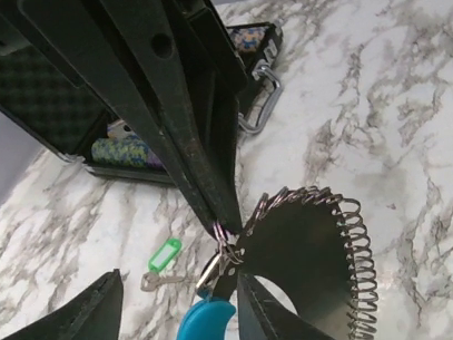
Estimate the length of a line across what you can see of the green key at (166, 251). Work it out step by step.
True size ~ 5.0 cm
Endpoints: (150, 271), (178, 239)
Apparent size = sqrt((178 - 150)**2 + (271 - 239)**2) = 43 px
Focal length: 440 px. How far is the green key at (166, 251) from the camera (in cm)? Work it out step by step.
Distance = focal length * true size / apparent size = 440 * 5.0 / 43 = 51.2 cm
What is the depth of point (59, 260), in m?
0.589
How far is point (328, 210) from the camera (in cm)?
20.8
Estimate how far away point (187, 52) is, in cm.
19.6
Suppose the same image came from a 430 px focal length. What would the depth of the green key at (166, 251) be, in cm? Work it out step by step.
Distance = focal length * true size / apparent size = 430 * 5.0 / 43 = 50.0 cm
